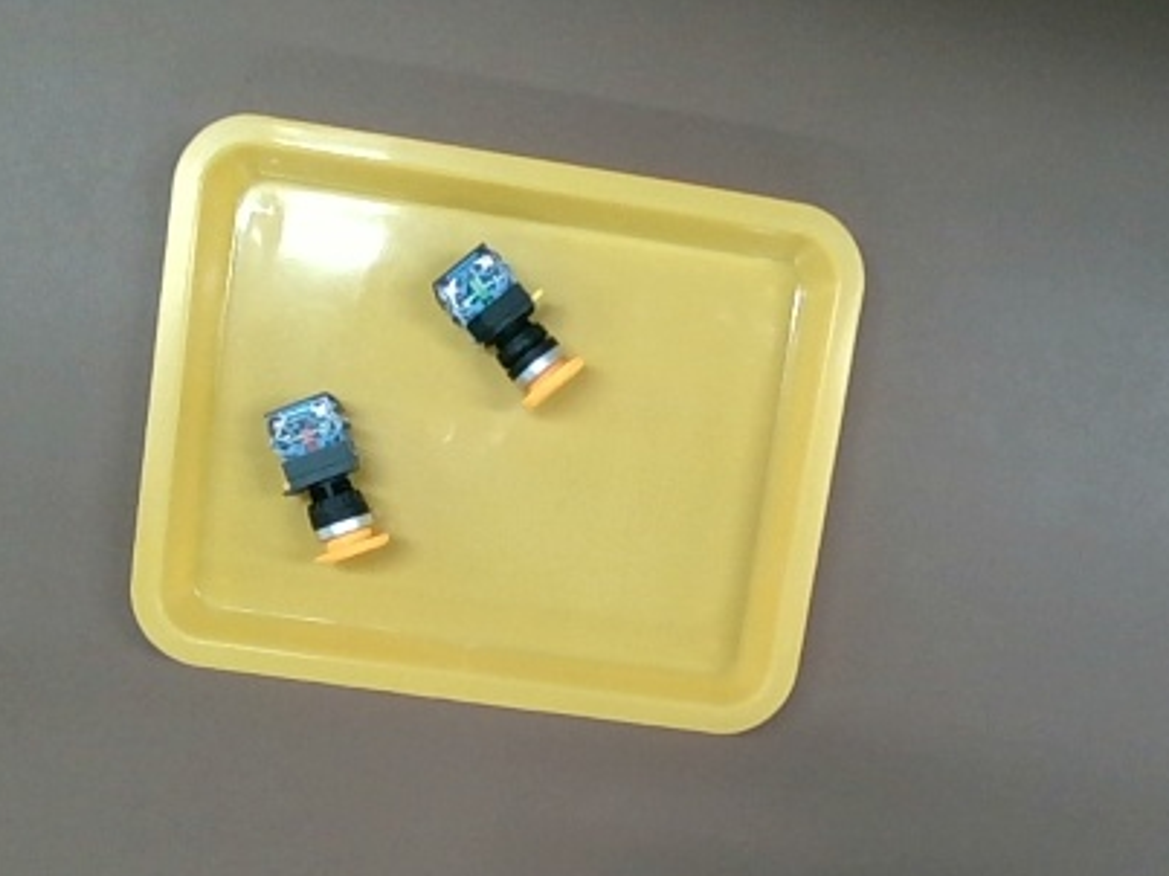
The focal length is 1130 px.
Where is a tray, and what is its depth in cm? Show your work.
Location: (601, 552)
Opposite edges: (155, 380), (827, 476)
Span in the image = √((827 - 155)² + (476 - 380)²) = 679 px
True span ≈ 33.0 cm
Depth = focal length · true span / span in the image = 1130 · 33.0 / 679 = 54.9 cm
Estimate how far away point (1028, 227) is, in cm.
57.4
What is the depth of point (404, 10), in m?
0.55
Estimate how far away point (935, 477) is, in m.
0.59
